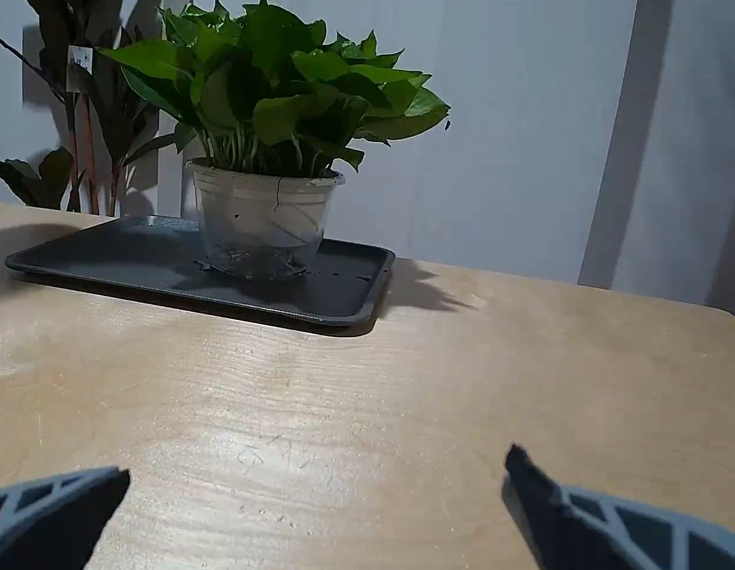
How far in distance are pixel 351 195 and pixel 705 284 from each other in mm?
1206

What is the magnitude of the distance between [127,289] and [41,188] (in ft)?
4.275

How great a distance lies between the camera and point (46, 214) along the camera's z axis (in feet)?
2.591

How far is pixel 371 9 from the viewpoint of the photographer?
1.797 meters

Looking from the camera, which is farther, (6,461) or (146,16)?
(146,16)

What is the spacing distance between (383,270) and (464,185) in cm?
113.0

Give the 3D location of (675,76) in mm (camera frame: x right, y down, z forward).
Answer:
(953, -644, 1765)

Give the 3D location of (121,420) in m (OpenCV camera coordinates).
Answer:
(-0.148, 0.081, 0.331)

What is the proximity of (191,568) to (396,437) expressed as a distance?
0.161 m

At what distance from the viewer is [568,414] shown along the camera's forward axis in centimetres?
42.4

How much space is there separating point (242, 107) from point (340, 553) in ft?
1.325

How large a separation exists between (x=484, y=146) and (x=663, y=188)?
24.67 inches

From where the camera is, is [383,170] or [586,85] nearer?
[586,85]

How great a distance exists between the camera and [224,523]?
0.262 metres

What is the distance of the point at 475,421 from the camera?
39.3 cm

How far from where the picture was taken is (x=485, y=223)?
1764mm

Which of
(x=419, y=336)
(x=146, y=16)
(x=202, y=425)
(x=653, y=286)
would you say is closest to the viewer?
(x=202, y=425)

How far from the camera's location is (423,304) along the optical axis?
62.3 cm

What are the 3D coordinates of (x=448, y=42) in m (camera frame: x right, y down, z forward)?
(0.231, -0.682, 1.633)

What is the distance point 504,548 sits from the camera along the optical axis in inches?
10.86

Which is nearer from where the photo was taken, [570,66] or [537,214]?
[570,66]

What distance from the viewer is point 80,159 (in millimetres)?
1787

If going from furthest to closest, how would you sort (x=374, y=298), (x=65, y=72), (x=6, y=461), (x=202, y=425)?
(x=65, y=72), (x=374, y=298), (x=202, y=425), (x=6, y=461)
